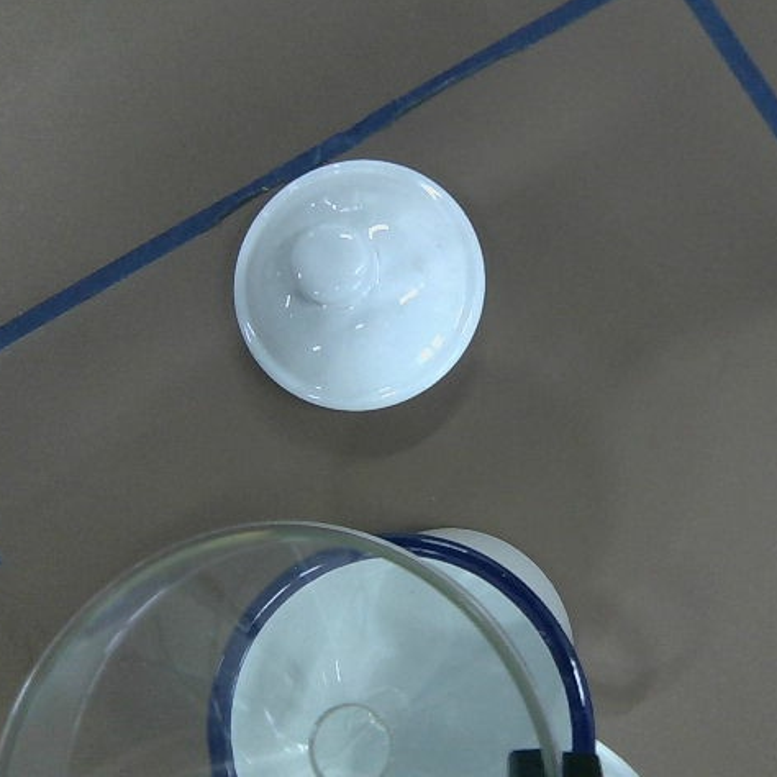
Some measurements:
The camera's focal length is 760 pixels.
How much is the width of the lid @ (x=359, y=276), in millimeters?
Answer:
About 105 millimeters.
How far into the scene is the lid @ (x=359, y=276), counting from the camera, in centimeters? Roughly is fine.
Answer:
About 31 centimeters.
